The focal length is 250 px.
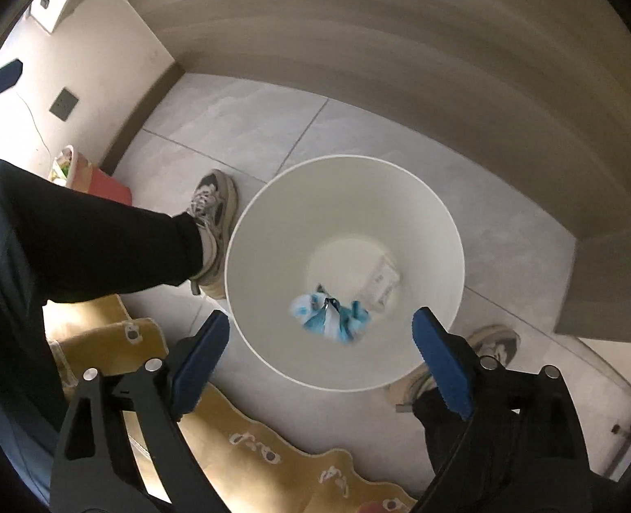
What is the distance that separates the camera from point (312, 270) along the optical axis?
0.477 meters

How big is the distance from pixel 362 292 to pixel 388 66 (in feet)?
1.432

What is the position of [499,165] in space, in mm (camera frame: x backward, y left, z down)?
(-424, -410, -200)

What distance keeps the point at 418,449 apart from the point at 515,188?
0.649m

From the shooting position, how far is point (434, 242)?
0.267m

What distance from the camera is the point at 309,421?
0.459 m

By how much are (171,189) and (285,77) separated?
437mm

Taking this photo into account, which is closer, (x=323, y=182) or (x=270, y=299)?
(x=323, y=182)

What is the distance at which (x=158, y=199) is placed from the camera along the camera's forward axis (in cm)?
60.8

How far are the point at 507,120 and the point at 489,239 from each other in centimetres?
25.7

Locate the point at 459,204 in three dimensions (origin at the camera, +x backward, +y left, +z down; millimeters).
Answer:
(-473, -312, -110)

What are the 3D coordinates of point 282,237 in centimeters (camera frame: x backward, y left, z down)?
(-35.1, 4.7, -2.7)

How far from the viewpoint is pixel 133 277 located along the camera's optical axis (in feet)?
0.919

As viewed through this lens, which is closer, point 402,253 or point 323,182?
point 323,182

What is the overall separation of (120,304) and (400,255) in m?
0.654

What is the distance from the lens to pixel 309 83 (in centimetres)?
53.5

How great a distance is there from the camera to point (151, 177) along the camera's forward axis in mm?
629

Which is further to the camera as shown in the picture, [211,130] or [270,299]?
[211,130]

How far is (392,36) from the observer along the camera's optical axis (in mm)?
283

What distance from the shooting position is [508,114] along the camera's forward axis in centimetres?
28.7

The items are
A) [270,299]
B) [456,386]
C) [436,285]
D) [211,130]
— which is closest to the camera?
[456,386]

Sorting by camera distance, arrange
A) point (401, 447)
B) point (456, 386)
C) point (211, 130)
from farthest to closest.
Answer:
point (211, 130) > point (401, 447) > point (456, 386)

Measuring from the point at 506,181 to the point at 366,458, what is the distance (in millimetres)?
717
